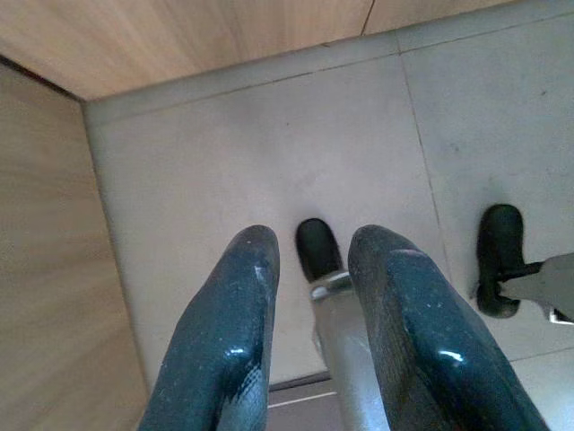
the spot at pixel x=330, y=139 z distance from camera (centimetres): 64.1
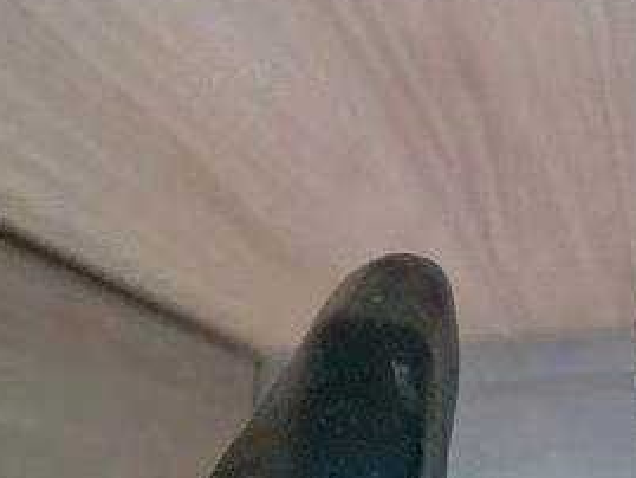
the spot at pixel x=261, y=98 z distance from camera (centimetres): 34.4
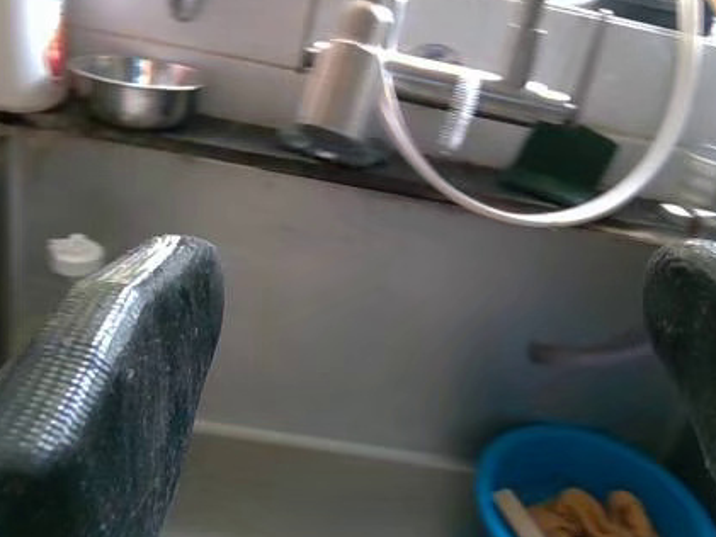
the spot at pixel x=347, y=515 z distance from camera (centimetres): 50.4
